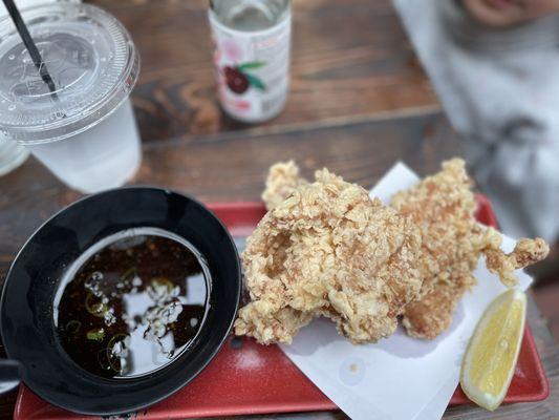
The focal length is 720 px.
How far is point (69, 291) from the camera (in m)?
0.40
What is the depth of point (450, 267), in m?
0.40
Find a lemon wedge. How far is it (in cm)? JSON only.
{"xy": [494, 350], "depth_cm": 38.8}
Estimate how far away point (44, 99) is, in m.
0.39
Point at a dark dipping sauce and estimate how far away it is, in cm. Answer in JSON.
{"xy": [132, 305], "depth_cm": 40.5}
